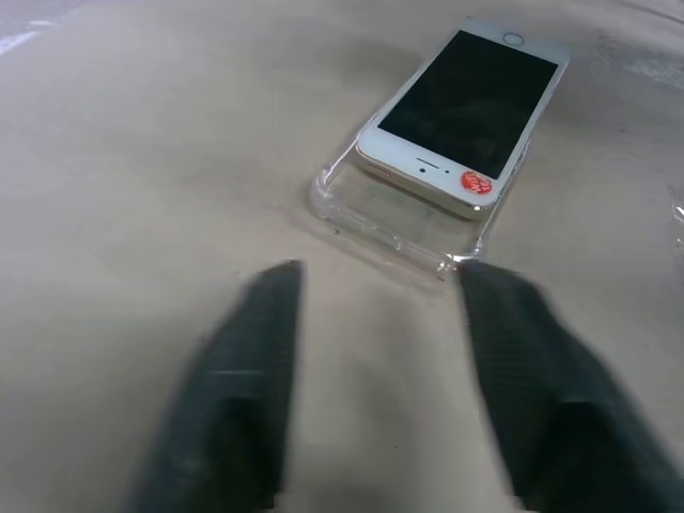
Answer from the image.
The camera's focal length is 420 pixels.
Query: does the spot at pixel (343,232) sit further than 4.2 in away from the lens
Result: yes
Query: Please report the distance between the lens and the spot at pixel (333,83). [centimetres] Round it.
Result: 18 cm
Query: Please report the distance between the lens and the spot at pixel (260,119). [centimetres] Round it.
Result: 17 cm
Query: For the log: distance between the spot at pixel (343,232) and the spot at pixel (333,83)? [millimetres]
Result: 80 mm
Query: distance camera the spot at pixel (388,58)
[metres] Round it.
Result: 0.20 m
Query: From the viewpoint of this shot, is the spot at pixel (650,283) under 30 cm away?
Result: yes
